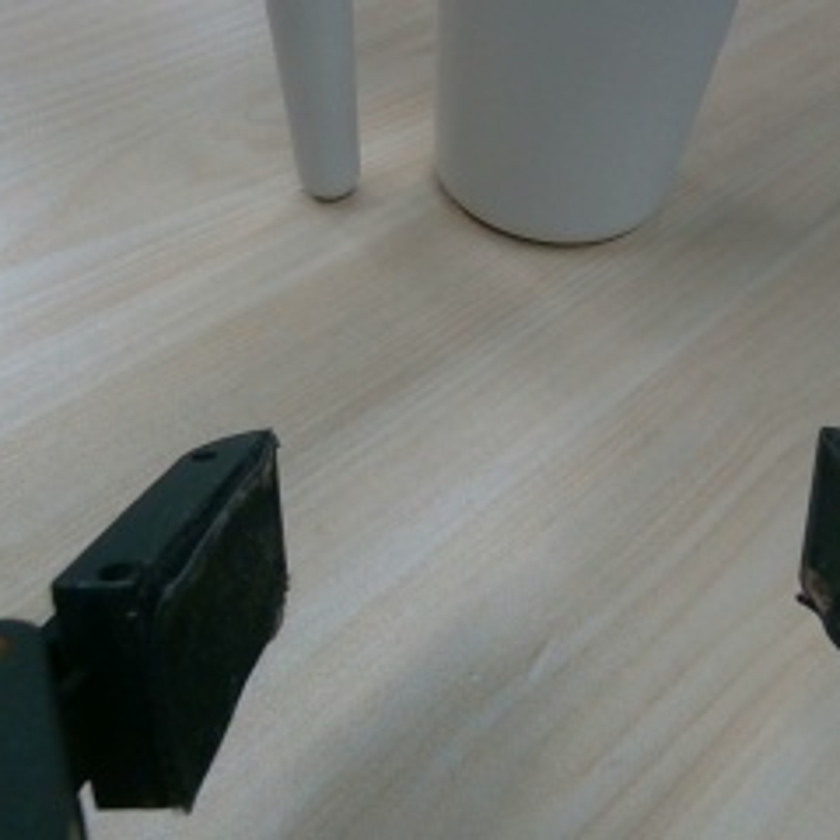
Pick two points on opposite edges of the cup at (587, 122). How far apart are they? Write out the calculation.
True span ≈ 6.5 cm
Edge pixels: (439, 122), (691, 122)
Span in pixels = 691 - 439 = 252 px
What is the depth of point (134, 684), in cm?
6.6
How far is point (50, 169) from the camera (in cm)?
21.5
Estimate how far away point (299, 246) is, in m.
0.205
